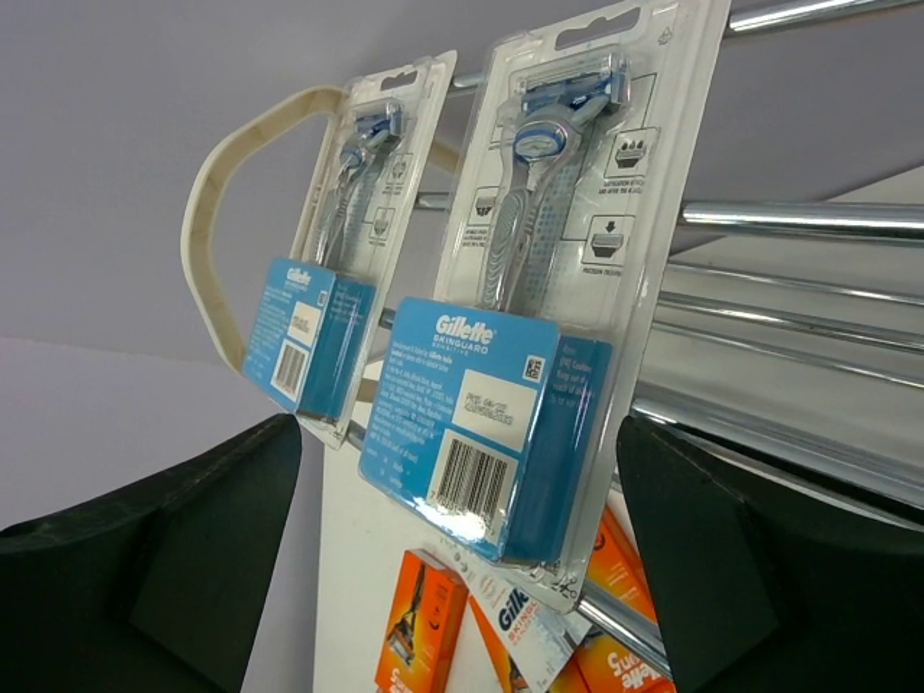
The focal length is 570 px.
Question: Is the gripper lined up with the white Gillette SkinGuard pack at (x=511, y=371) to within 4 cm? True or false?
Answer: true

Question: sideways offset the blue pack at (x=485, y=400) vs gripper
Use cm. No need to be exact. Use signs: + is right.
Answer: 1

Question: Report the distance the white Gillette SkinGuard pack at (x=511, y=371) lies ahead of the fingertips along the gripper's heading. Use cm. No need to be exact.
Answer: 2

